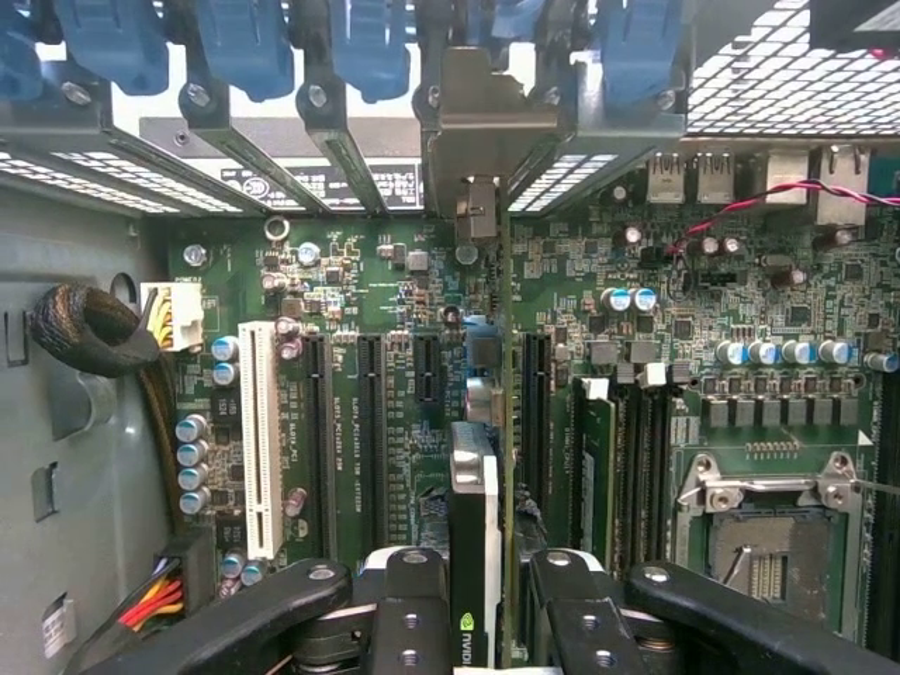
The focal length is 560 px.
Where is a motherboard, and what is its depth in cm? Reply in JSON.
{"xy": [695, 387], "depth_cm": 21.4}
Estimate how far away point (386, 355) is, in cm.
20.9
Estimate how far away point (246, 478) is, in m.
0.200
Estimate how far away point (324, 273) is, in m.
0.206
